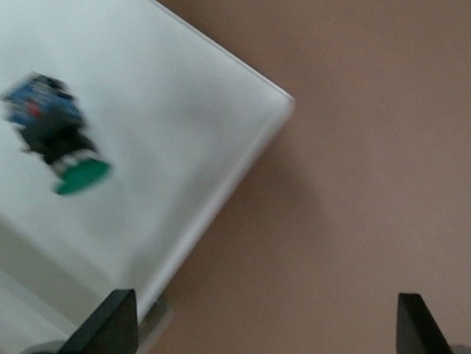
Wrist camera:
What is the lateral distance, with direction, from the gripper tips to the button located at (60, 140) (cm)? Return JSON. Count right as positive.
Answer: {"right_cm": -15.0}
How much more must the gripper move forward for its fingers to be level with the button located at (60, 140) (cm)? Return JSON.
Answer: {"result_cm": 14.2}
